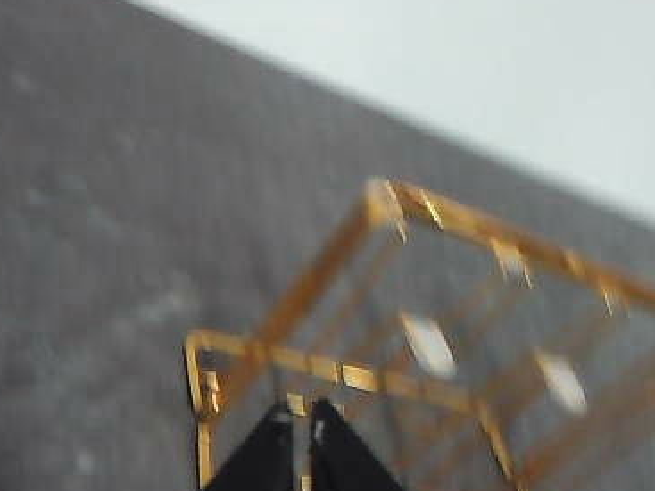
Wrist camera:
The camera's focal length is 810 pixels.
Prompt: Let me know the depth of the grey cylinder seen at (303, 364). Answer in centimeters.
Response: Not in the image.

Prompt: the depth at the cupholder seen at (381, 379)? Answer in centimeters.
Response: 55 centimeters.

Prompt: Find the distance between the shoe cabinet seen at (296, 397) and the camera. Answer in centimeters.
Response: Not in view.

